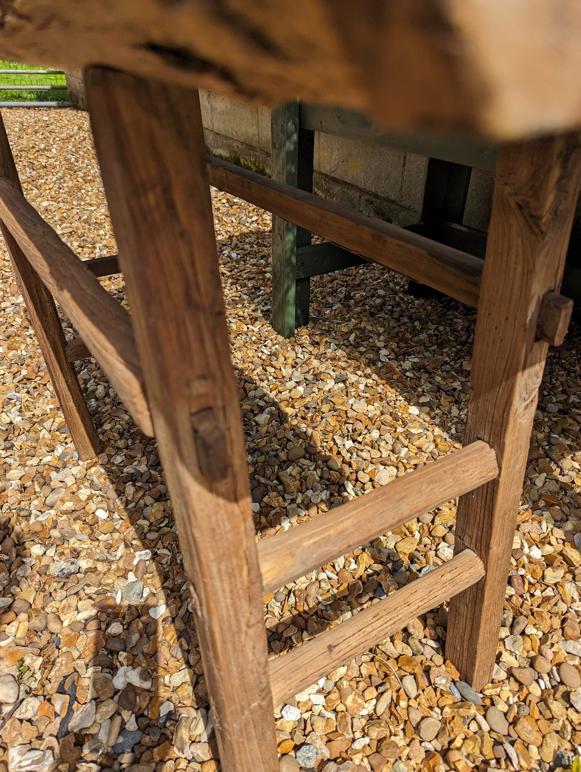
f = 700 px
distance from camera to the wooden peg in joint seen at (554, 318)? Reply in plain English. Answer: 67.0 centimeters.
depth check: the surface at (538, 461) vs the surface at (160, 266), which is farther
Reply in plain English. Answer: It's the surface at (538, 461).
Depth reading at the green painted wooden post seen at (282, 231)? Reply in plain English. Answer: 140.8 centimeters, roughly.
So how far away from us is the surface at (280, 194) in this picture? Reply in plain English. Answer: About 98.7 centimeters from the camera.
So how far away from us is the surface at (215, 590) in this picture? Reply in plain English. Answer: The depth is 61.6 centimeters.
